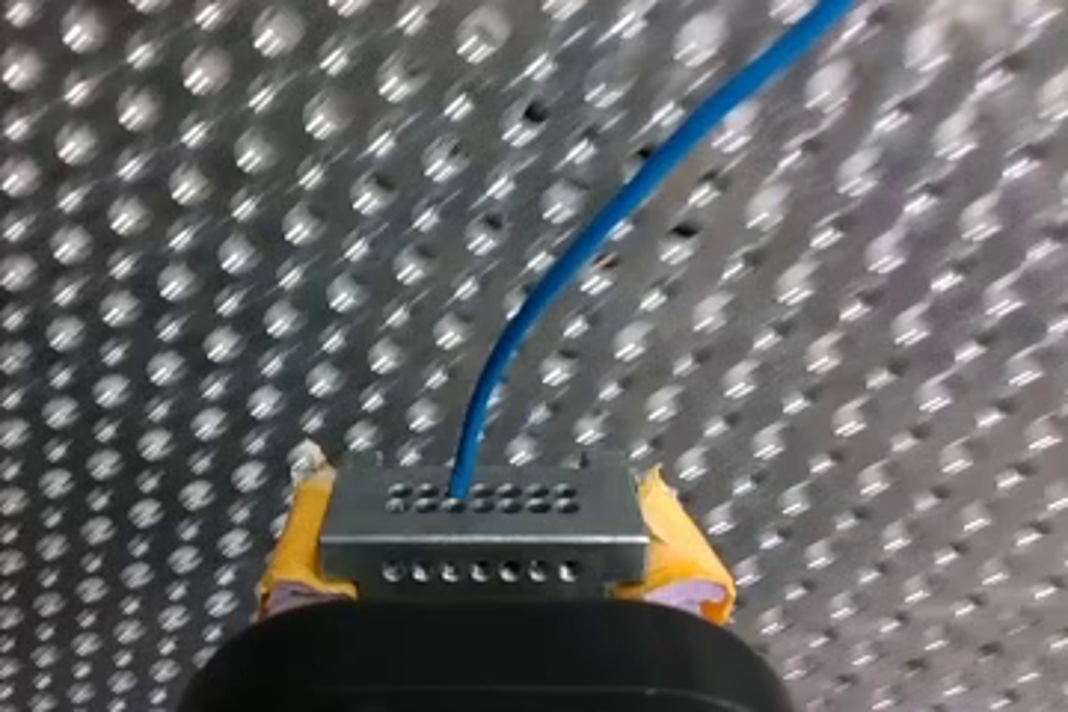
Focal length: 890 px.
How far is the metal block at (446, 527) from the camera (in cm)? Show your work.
Real size ≈ 4.0 cm
Endpoints: (324, 529), (644, 525)
Size in pixels = √((644 - 324)² + (529 - 525)²) = 320 px
Depth = focal length · real size / size in pixels = 890 · 4.0 / 320 = 11.1 cm
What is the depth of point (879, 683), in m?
0.264
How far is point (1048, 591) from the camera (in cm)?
23.8
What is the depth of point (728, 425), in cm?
22.8
